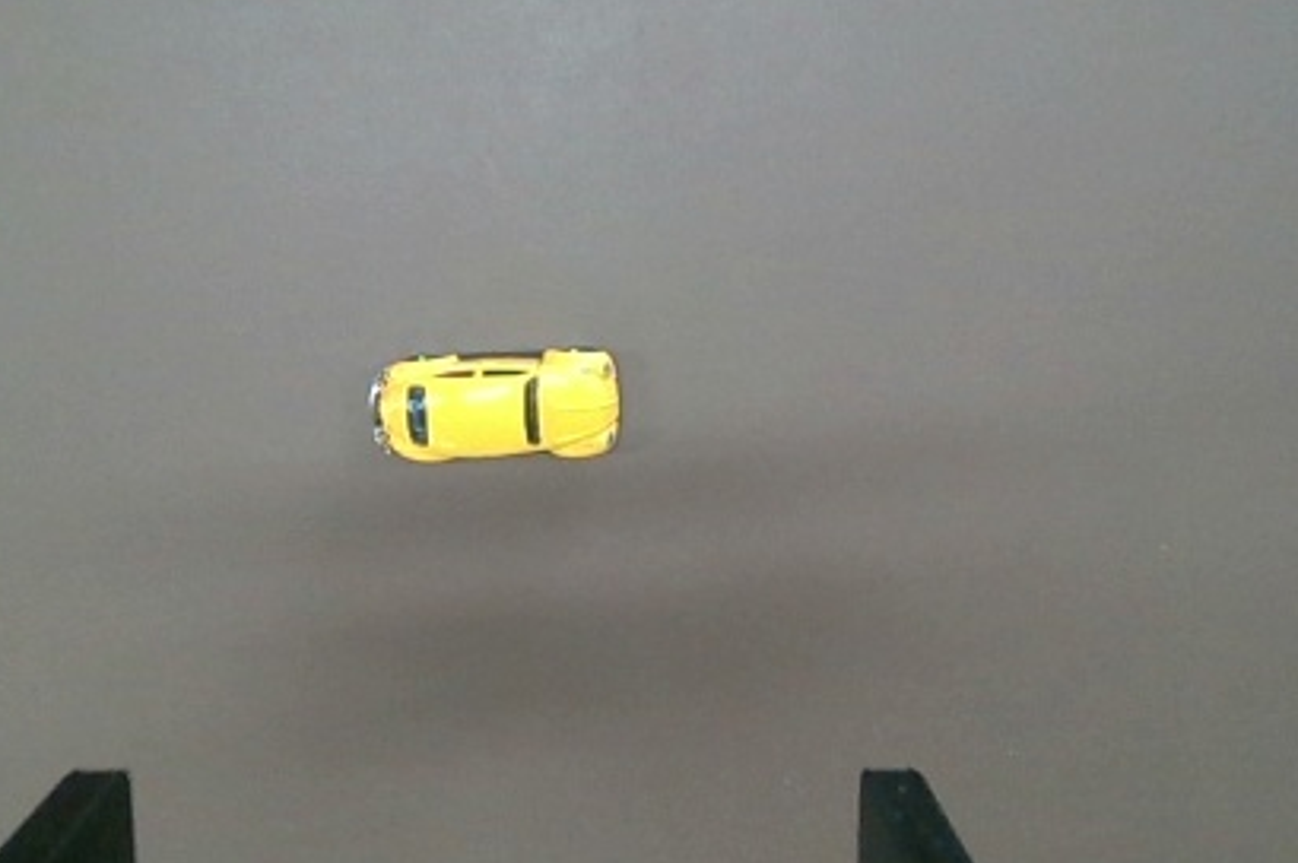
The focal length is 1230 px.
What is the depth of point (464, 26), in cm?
53.9
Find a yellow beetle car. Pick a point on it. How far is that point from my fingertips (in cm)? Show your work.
Where the fingertips would meet: at (500, 789), depth: about 16.4 cm
Yellow beetle car: at (445, 407), depth: about 52.6 cm
Forward = object depth - fingertip depth = 52.6 - 16.4 = 36.2 cm
Right of the fingertips: about -4.6 cm
Down from the fingertips: about -2.7 cm
Distance = sqrt(forward^2 + right^2 + down^2) = sqrt(36.2^2 + (-4.6)^2 + (-2.7)^2) = 36.6 cm
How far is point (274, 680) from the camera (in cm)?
57.2
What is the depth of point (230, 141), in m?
0.545
